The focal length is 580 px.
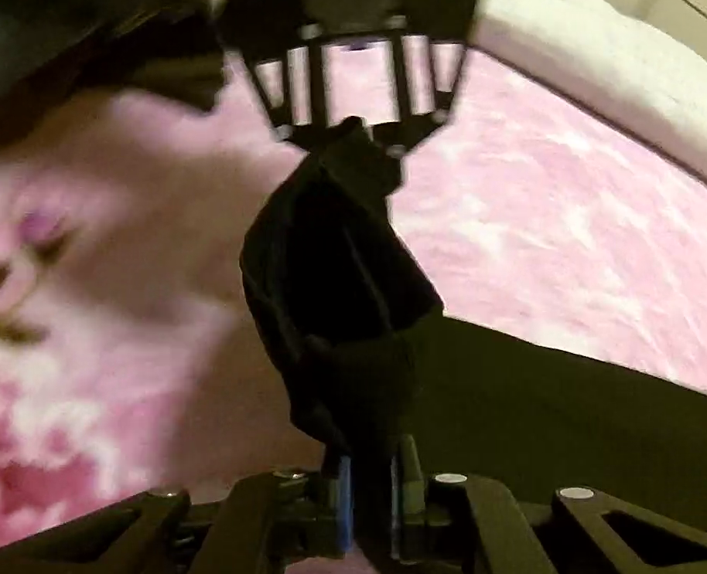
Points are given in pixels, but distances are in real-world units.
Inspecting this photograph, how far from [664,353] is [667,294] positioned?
98 millimetres

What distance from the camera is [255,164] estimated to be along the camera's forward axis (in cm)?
42.4

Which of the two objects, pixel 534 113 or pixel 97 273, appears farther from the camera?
pixel 534 113

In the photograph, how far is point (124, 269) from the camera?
12.48 inches

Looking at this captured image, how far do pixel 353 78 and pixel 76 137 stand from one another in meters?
0.30

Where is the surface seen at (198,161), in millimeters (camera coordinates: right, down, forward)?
(-115, -93, 406)

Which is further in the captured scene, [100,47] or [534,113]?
[534,113]

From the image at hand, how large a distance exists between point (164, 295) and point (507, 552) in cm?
27.8

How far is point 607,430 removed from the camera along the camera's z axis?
350 millimetres

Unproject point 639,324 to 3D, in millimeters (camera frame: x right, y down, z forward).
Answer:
(255, 31, 466)

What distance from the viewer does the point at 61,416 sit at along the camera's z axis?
0.796ft

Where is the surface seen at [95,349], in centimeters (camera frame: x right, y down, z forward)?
(-13.4, 3.1, 27.5)

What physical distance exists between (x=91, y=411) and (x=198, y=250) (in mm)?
128

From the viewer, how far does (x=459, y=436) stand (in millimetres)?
310

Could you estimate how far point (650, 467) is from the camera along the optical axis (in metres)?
0.34

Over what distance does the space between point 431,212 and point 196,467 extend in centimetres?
29.5

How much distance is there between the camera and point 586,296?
1.525ft

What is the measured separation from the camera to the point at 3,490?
0.21 metres

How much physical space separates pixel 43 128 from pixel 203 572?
412mm

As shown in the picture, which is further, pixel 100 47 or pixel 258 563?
pixel 100 47

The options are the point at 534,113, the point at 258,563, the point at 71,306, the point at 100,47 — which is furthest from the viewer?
the point at 534,113

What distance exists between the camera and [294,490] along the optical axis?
0.10 m

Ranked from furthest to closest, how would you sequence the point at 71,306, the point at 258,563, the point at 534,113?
the point at 534,113
the point at 71,306
the point at 258,563
